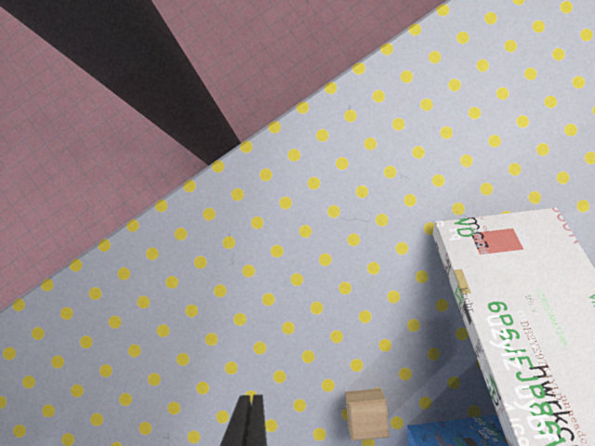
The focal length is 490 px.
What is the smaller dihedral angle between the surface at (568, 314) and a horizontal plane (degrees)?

40

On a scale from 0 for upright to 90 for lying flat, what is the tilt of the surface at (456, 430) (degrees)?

0

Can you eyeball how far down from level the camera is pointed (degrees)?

89

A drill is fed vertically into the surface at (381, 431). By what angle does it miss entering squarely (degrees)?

1

